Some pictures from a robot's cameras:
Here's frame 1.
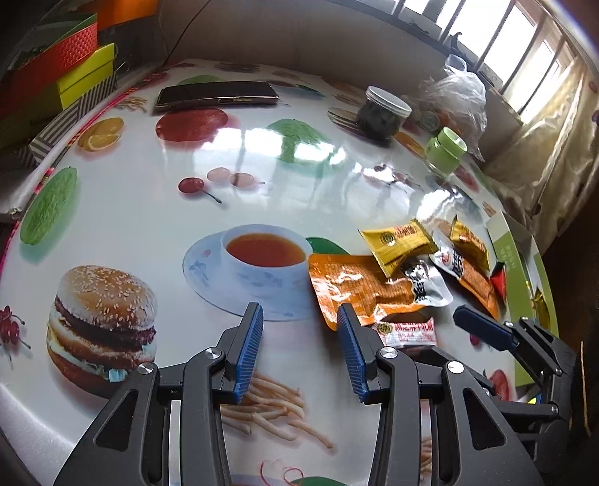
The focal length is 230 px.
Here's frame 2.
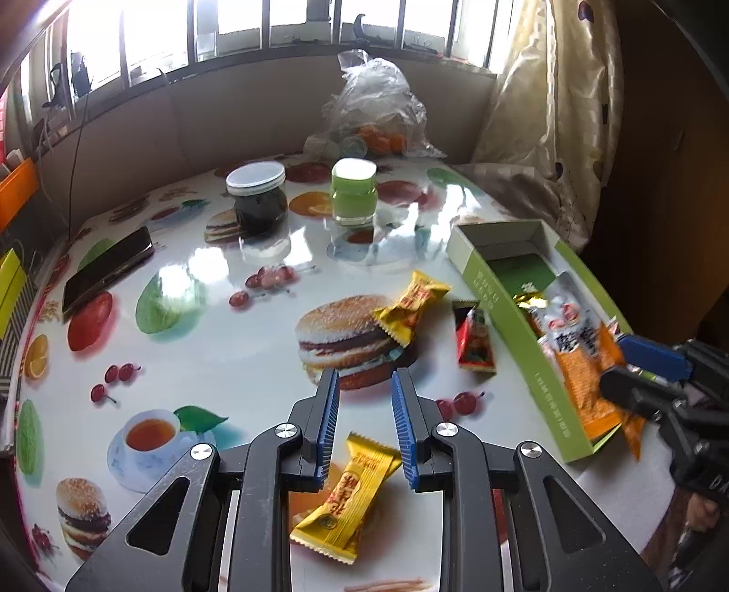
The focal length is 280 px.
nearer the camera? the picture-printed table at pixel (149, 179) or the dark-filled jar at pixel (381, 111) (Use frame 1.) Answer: That would be the picture-printed table.
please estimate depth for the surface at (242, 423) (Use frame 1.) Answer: About 95 millimeters.
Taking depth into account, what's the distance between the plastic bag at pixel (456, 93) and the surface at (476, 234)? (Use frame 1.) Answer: Around 323 millimeters, point to point.
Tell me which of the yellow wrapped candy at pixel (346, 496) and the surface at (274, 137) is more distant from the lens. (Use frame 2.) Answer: The surface at (274, 137) is farther.
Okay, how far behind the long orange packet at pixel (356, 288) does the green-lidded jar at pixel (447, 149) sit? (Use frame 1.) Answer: Roughly 112 millimeters.
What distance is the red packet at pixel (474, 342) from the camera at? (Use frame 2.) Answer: Roughly 206 millimeters from the viewpoint.
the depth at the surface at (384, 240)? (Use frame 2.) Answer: Somewhere near 301 millimeters.
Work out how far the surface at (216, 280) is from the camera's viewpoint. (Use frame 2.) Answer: That's 250 millimeters.
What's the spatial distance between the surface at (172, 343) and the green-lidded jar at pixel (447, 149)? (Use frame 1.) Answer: It's about 376 millimeters.
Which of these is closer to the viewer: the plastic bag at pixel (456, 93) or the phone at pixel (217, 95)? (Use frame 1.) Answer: The phone sits closer.
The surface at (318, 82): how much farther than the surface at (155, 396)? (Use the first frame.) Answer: 313 millimeters behind.
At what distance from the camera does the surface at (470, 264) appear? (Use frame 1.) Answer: Looks like 197 millimeters.
